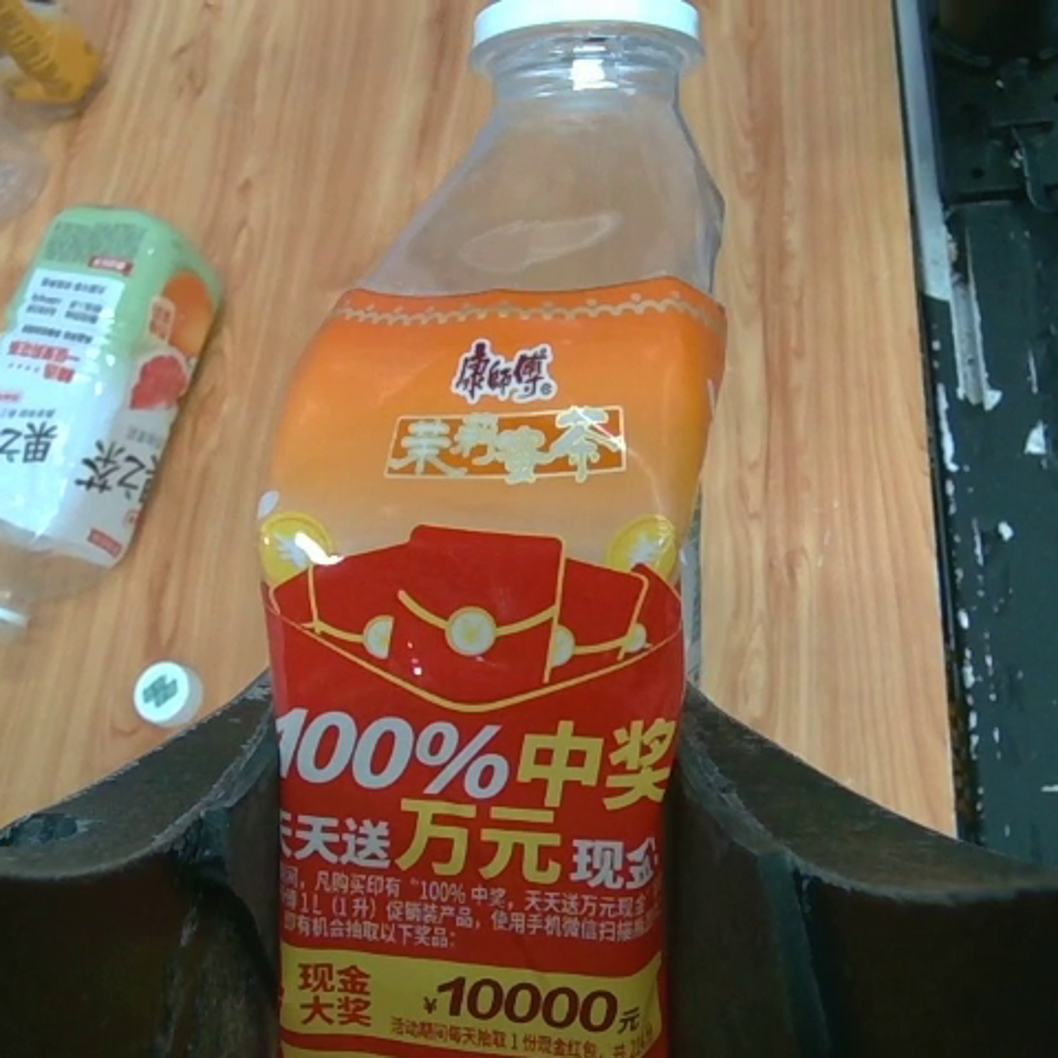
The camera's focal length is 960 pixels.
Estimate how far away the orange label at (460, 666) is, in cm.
9.4
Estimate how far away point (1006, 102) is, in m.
0.456
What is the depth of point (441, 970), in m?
0.092
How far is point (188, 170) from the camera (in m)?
0.587
